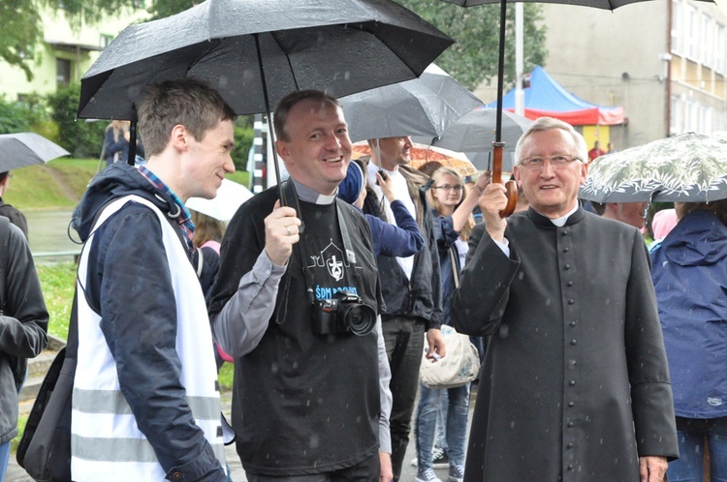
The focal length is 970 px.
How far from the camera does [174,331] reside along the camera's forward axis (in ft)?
9.07

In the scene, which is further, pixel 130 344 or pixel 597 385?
pixel 597 385

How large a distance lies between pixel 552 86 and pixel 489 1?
69.8 ft

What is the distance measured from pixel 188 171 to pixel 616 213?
356 centimetres

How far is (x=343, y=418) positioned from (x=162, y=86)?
4.58ft

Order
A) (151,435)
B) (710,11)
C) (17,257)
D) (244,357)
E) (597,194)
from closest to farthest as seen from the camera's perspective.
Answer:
(151,435), (244,357), (17,257), (597,194), (710,11)

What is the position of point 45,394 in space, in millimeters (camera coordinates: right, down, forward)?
(-958, 462, 2920)

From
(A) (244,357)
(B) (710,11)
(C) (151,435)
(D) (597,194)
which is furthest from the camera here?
(B) (710,11)

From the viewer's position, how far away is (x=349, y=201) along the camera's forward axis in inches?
203

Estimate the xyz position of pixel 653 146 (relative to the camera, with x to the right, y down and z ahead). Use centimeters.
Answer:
(165, -54, 552)

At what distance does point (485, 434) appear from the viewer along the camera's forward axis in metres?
3.90

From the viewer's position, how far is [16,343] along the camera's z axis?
4.16 metres

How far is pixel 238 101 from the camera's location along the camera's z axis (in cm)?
429

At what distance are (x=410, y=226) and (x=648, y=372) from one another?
1828 mm

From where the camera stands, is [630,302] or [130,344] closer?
[130,344]

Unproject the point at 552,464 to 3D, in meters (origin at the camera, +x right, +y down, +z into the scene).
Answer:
(0.73, 0.86, 3.75)

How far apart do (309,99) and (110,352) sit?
4.95ft

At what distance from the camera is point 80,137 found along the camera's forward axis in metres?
30.7

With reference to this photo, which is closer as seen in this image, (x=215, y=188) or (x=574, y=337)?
(x=215, y=188)

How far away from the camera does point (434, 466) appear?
7.52 meters

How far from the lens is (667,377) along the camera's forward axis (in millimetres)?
3836

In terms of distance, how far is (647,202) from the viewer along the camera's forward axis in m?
5.46

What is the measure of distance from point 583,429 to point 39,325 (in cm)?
238
